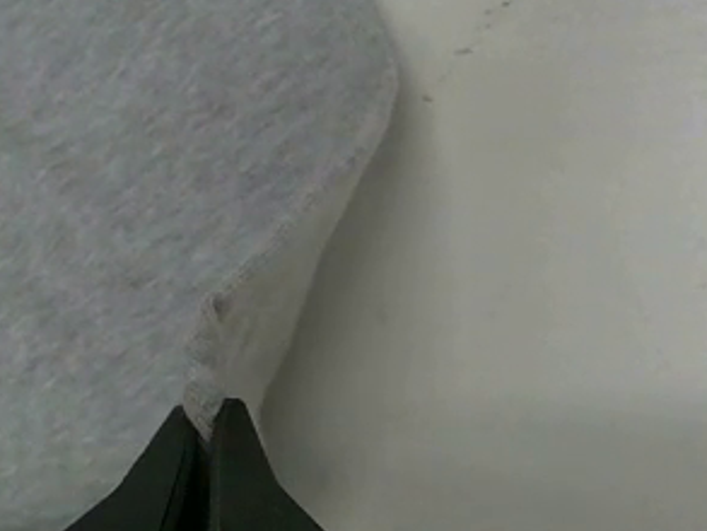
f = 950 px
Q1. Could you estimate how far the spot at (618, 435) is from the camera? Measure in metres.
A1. approx. 0.186m

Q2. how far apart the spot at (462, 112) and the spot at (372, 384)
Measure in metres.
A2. approx. 0.061m

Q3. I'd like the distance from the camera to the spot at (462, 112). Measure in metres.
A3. approx. 0.200m

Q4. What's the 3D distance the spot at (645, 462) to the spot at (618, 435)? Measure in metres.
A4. approx. 0.007m

